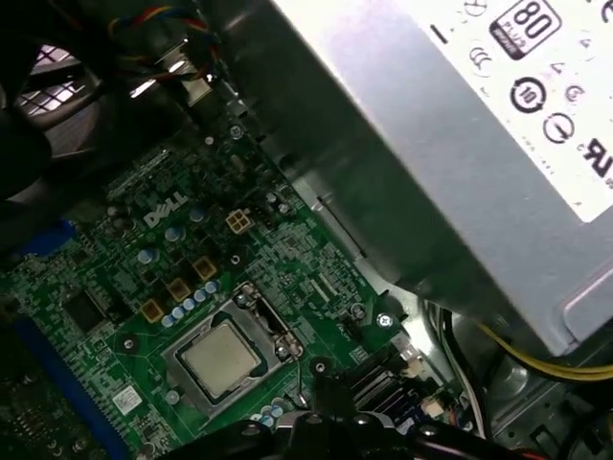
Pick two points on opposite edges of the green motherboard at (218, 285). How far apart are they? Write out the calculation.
Actual span ≈ 15.8 cm
Endpoints: (86, 390), (310, 213)
Span in pixels = √((310 − 86)² + (390 − 213)²) = 285 px
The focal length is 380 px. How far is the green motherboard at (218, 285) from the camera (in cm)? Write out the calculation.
Distance = focal length × actual span ÷ span in pixels = 380 × 15.8 ÷ 285 = 21.1 cm
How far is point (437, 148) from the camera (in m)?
0.069
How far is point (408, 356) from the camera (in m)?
0.204
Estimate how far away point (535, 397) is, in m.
0.213
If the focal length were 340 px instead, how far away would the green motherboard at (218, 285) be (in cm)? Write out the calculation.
Distance = focal length × actual span ÷ span in pixels = 340 × 15.8 ÷ 285 = 18.8 cm
